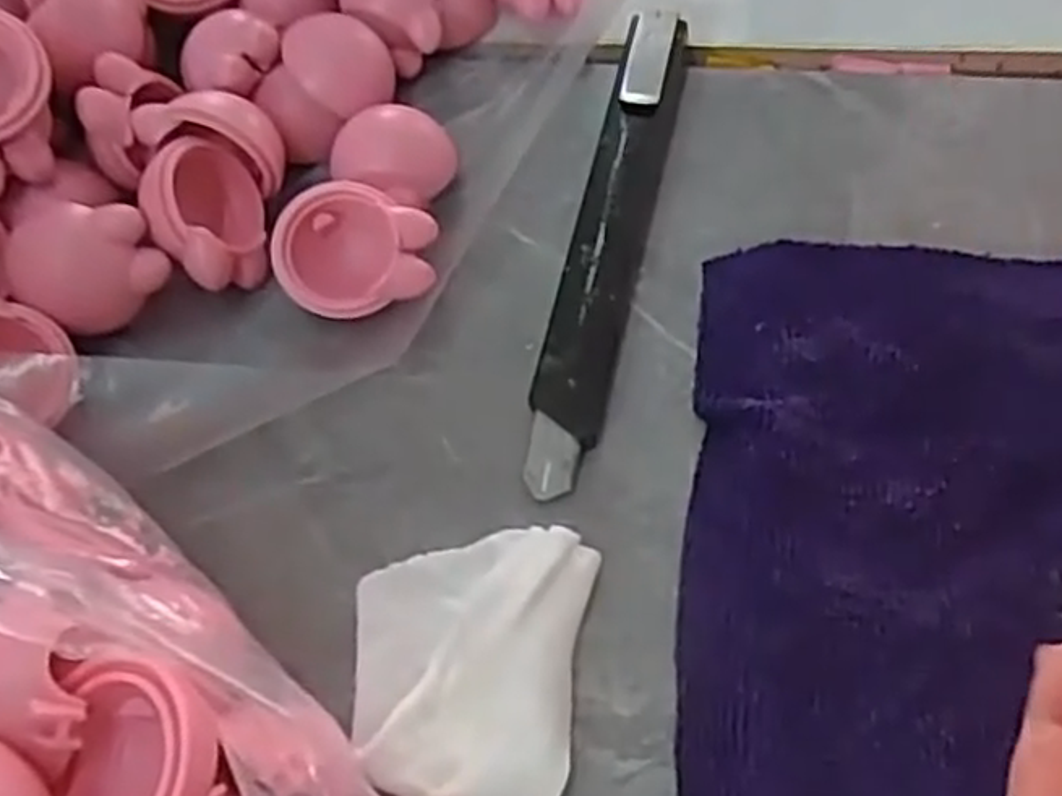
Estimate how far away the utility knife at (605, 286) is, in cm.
24.6
